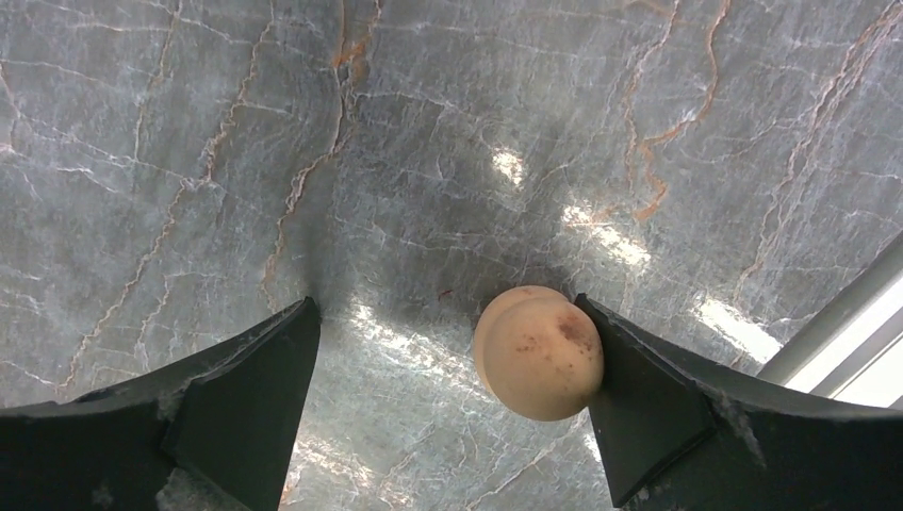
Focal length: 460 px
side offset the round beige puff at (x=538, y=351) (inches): 1.0 right
